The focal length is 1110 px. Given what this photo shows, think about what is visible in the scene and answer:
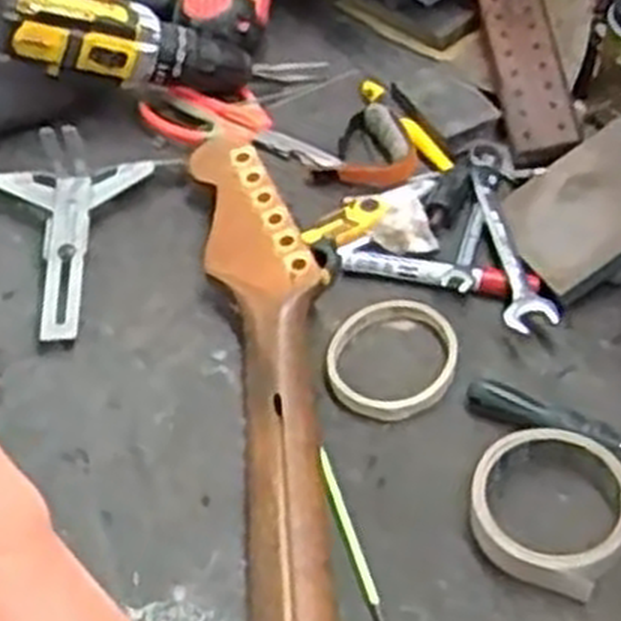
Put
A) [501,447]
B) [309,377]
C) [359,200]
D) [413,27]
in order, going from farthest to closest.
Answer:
[413,27], [359,200], [309,377], [501,447]

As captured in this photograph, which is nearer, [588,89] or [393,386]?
[393,386]

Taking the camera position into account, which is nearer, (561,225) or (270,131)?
(561,225)

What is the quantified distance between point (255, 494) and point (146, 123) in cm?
37.4

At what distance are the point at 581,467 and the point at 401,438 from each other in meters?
0.108

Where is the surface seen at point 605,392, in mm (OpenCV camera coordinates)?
(185, 51, 701)

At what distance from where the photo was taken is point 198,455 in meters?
0.681

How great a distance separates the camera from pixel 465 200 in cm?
80.5

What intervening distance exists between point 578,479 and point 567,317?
11.8 cm

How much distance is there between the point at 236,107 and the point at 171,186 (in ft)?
0.309

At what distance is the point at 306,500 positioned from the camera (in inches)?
24.86

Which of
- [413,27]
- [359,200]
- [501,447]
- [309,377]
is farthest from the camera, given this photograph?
[413,27]

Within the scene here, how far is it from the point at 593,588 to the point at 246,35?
1.719 ft

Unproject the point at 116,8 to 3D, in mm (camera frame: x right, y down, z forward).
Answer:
(-146, -227, 839)

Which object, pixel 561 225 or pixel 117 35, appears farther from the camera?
pixel 117 35

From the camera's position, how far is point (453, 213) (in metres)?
0.790

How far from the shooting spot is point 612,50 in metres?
0.824

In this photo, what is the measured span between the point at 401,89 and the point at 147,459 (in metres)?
0.359

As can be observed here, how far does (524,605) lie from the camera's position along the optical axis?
1.994ft

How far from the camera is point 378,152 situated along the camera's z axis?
0.851 m

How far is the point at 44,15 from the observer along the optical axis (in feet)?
2.672

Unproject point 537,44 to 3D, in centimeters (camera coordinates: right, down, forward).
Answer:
(17.2, -20.1, 84.8)

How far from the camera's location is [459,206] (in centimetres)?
79.4
